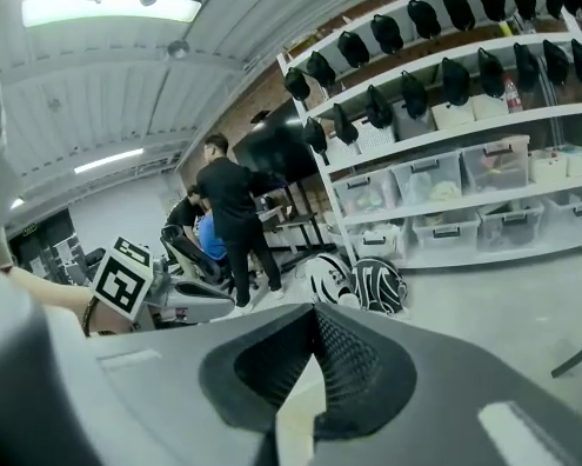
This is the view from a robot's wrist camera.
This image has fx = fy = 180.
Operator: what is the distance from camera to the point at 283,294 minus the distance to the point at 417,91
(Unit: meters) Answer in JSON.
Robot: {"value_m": 1.20}
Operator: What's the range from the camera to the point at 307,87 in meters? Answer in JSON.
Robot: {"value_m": 1.00}
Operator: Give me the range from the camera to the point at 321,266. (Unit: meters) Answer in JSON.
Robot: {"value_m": 1.27}
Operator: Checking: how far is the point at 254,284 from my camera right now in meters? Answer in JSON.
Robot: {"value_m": 2.23}
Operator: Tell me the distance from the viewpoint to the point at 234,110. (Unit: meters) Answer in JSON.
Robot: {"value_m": 2.36}
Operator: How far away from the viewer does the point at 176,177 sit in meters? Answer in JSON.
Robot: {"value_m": 4.66}
